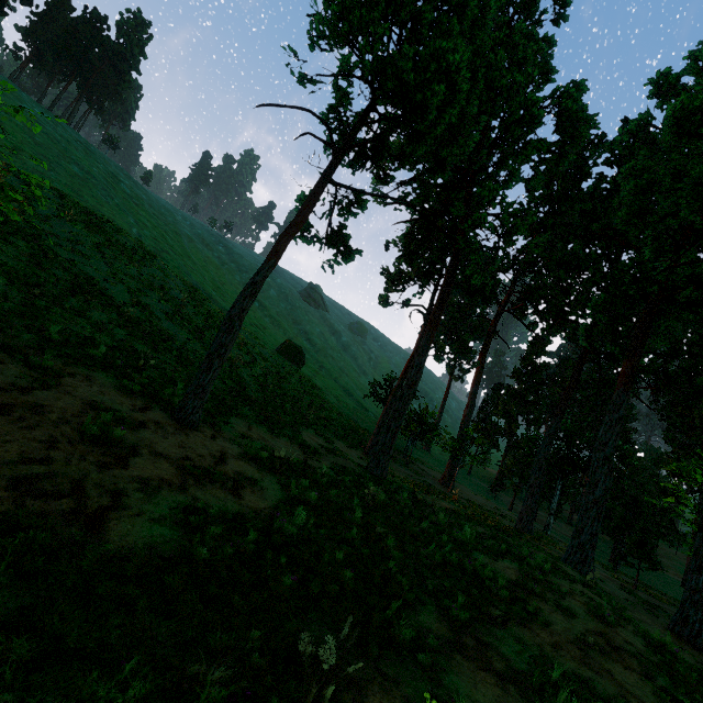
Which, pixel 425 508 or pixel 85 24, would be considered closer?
pixel 425 508

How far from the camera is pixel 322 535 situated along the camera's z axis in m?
6.81

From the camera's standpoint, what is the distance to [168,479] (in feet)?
20.4

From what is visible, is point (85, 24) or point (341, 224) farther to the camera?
point (85, 24)

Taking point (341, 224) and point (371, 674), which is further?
point (341, 224)

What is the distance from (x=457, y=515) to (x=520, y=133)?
1870cm

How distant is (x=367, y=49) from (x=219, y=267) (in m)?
68.3

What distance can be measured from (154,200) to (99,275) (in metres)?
65.1

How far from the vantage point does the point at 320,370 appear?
6312 centimetres

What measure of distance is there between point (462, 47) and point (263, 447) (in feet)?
52.1

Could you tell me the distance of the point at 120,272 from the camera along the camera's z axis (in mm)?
22438

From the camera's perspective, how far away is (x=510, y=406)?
164ft

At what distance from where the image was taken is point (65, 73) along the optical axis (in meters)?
74.7

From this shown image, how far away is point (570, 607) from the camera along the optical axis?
8727 mm

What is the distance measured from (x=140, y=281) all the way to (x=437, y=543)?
2419 centimetres

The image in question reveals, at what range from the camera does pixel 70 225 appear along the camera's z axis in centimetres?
2320

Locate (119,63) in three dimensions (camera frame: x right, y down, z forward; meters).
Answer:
(-48.58, -60.29, 73.50)

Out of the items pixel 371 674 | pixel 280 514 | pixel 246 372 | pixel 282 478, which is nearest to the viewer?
pixel 371 674

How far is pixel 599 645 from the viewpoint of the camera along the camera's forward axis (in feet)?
23.8

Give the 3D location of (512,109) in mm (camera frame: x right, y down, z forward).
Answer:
(6949, -10460, 15180)

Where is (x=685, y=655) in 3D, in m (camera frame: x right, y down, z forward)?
(11.70, 10.63, 12.30)

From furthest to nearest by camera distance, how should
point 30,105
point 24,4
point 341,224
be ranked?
point 24,4 > point 30,105 > point 341,224

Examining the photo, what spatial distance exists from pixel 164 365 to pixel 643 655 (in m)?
18.2
